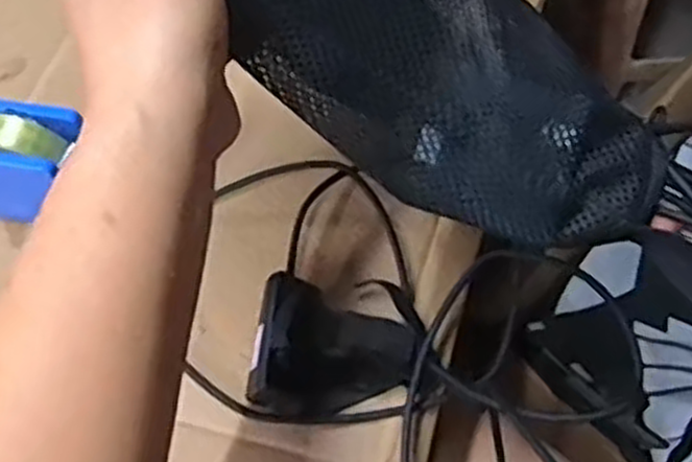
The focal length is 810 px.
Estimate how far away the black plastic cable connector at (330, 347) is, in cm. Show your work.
Opposite edges: (259, 320), (408, 384)
Physical span ~ 9.0 cm
Span in the image = sqrt((408 - 259)**2 + (384 - 320)**2) = 162 px
Depth = focal length * physical span / span in the image = 810 * 9.0 / 162 = 45.0 cm
